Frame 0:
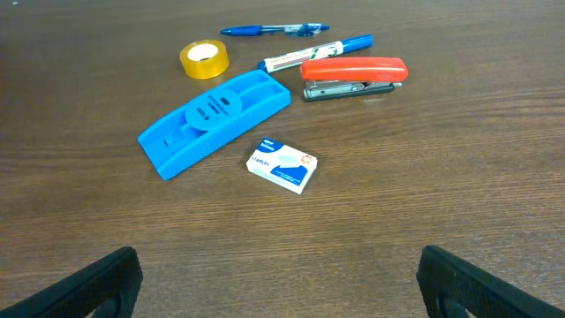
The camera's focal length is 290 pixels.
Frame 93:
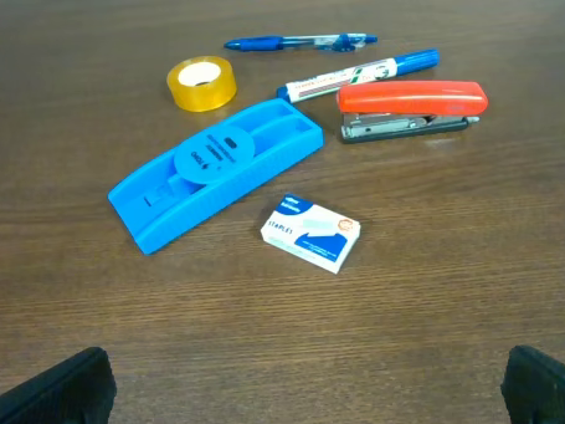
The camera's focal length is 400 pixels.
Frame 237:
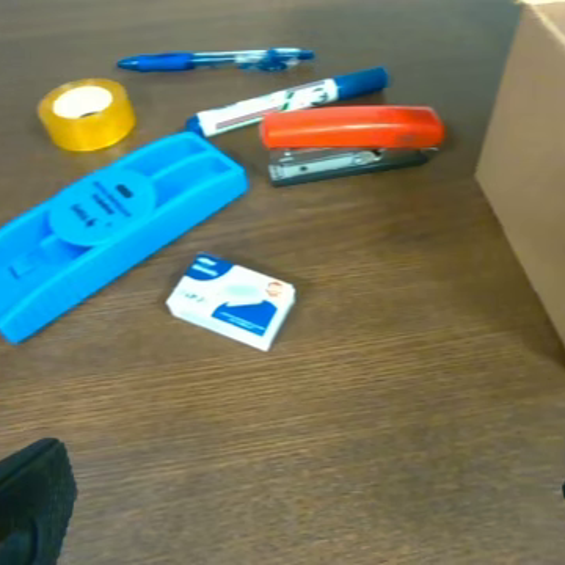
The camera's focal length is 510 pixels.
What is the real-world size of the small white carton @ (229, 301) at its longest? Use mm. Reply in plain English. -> The physical length of the small white carton @ (229, 301) comes to roughly 54 millimeters.
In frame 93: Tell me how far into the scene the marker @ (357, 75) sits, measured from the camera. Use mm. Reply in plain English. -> The z-distance from the camera to the marker @ (357, 75) is 325 millimeters.
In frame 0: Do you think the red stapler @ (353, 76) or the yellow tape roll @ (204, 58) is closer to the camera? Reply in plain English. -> Of the red stapler @ (353, 76) and the yellow tape roll @ (204, 58), the one in front from the camera's view is the red stapler.
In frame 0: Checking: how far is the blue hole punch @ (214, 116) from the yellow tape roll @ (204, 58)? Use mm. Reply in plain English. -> Measured point to point, the blue hole punch @ (214, 116) and the yellow tape roll @ (204, 58) are 118 millimeters apart.
